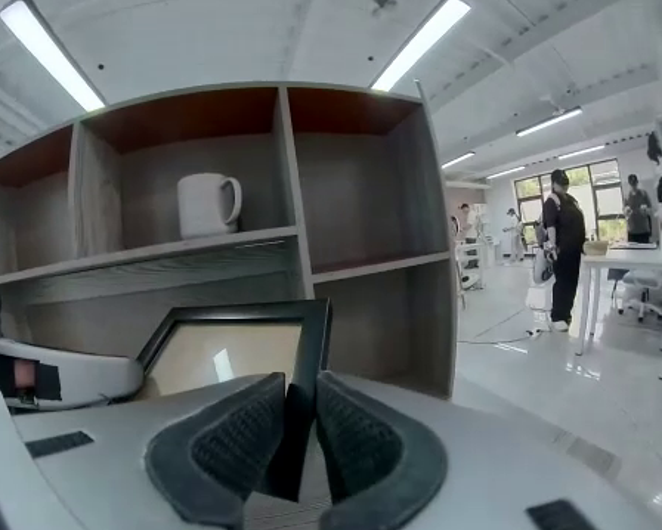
how far away is the surface at (429, 236) from the surface at (367, 186)
Answer:
Roughly 16.1 centimetres.
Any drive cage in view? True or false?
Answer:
False
Depth check: which is nearer the camera, the surface at (250, 329) or the surface at (275, 282)?
Answer:
Should be the surface at (250, 329).
